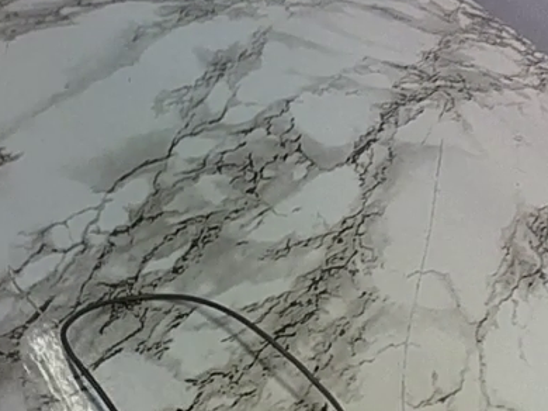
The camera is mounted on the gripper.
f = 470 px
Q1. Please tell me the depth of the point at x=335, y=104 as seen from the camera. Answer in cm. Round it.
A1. 28

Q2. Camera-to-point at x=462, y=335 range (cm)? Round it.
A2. 19

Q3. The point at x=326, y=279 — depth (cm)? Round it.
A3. 19

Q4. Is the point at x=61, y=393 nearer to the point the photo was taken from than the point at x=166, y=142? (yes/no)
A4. yes

